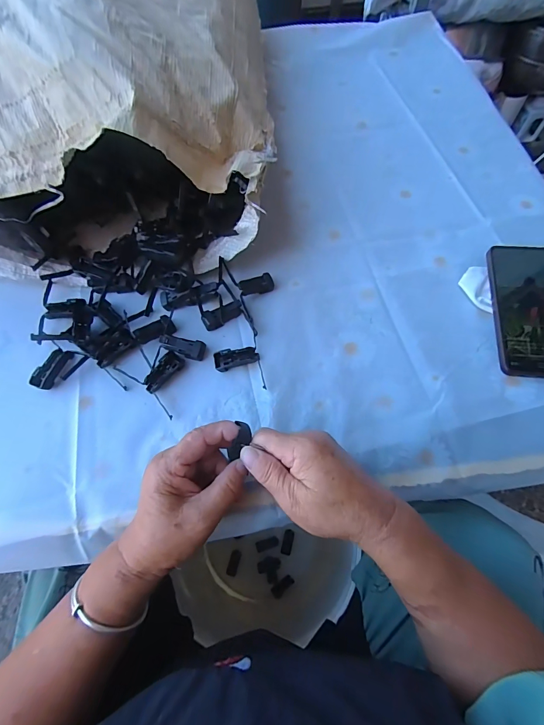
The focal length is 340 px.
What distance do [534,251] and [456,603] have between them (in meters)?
0.39

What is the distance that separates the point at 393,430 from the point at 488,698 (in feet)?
0.64

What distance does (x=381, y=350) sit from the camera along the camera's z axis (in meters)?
0.38

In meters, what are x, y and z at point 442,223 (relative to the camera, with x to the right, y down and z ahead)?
(0.234, -0.191, 0.464)

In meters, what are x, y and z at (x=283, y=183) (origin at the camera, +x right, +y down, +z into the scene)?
(0.017, -0.256, 0.484)

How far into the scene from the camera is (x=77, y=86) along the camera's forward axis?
0.946ft

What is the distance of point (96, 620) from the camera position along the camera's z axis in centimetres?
23.8

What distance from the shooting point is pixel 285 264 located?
0.43 metres

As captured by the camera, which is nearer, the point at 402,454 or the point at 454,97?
the point at 402,454

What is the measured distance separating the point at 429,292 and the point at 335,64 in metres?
0.51

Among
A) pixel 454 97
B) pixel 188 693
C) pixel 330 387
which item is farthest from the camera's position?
pixel 454 97

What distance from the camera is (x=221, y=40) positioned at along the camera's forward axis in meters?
0.36

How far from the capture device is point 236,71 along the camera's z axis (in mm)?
364

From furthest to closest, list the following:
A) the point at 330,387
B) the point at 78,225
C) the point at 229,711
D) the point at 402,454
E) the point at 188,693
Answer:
the point at 78,225, the point at 330,387, the point at 402,454, the point at 188,693, the point at 229,711

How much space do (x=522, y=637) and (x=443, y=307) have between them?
30.9cm

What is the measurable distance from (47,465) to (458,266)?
1.689 ft

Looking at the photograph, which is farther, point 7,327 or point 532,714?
point 7,327

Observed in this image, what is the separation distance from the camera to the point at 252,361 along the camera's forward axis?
0.36 metres

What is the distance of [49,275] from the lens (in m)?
0.40

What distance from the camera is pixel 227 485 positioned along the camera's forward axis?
0.26 meters

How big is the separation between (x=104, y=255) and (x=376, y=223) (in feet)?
1.17

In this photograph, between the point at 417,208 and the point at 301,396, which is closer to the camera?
the point at 301,396

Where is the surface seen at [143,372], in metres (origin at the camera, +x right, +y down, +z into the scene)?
(-0.135, 0.010, 0.356)
